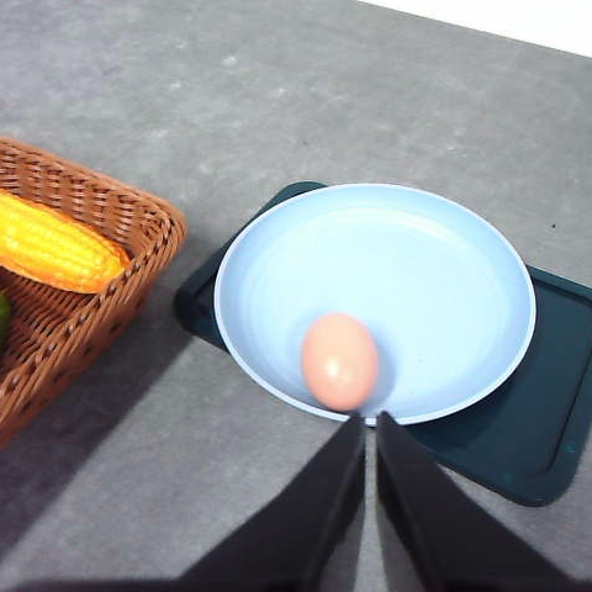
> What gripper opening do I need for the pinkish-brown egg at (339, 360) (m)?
0.042m
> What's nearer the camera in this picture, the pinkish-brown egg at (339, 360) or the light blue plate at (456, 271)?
The pinkish-brown egg
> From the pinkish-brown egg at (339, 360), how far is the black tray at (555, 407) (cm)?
13.4cm
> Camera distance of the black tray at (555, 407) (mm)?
331mm
